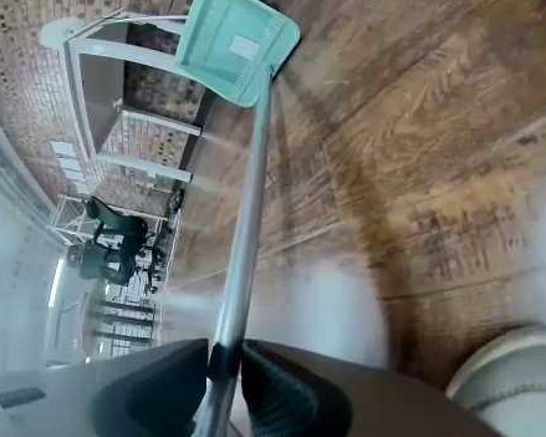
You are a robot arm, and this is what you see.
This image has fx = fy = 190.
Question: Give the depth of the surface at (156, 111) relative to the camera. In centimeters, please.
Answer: ~120.5cm

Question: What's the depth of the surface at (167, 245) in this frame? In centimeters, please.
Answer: ~148.9cm

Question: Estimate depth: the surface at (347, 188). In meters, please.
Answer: ~0.172m

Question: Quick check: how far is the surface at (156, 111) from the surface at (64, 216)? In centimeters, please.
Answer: ~255.2cm

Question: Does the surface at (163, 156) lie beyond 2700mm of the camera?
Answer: no

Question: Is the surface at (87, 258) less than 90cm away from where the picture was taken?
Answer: no

